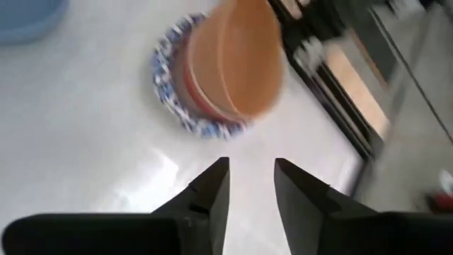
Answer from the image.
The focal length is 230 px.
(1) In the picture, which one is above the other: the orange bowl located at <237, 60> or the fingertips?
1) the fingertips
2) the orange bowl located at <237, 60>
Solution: 2) the orange bowl located at <237, 60>
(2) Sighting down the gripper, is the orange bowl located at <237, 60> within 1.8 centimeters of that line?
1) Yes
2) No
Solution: 2) No
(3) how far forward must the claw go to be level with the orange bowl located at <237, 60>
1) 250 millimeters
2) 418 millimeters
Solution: 1) 250 millimeters
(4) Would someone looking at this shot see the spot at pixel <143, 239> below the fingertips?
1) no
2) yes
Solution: 2) yes
